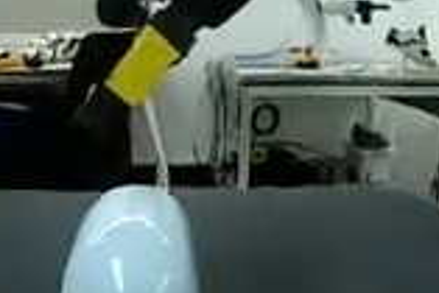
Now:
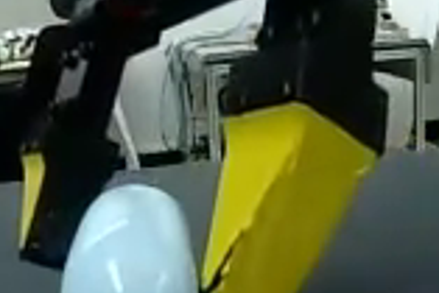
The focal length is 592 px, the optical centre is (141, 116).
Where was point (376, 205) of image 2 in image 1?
[377, 249]
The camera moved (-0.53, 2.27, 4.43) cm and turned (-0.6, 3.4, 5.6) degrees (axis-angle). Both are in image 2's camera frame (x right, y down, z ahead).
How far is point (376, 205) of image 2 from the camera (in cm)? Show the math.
Match in image 1: (377, 249)
Lens distortion: too large to triangulate
Estimated depth ≈ 51.4 cm
